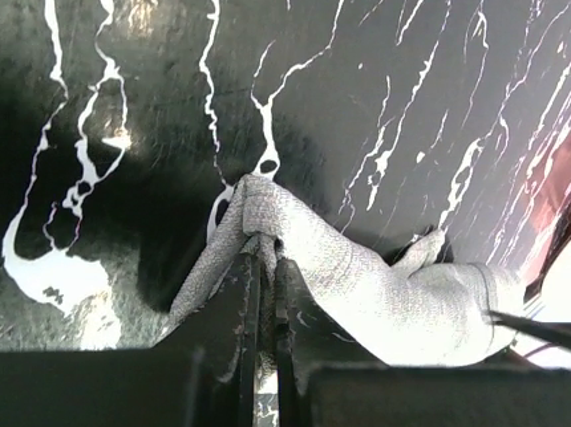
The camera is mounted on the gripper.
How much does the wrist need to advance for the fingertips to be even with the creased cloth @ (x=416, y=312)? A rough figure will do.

3 cm

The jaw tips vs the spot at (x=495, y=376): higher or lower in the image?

higher

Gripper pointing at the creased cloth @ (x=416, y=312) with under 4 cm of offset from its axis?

no

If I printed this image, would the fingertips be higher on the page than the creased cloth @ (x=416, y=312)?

yes

